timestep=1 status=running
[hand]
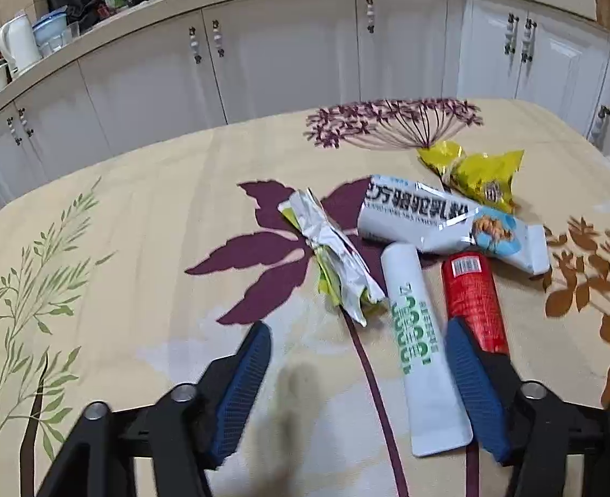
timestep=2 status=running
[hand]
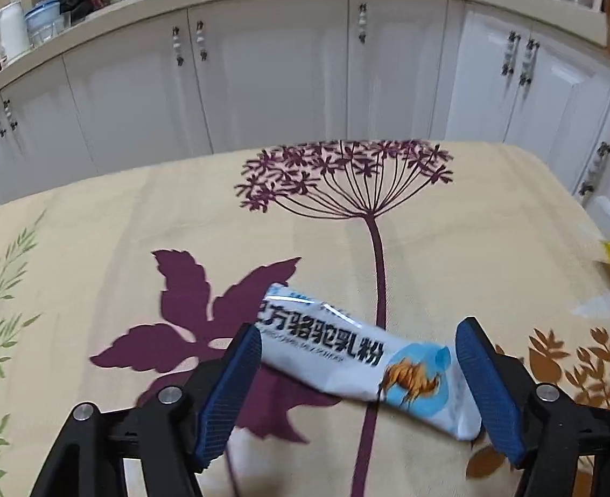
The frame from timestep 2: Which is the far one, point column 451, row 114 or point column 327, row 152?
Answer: Point column 451, row 114
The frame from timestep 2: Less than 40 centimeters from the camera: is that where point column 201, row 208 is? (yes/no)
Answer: Yes
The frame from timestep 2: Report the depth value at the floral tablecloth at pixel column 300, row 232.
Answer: 20.2 centimeters
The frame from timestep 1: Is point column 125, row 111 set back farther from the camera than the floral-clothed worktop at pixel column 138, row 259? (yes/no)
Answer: Yes
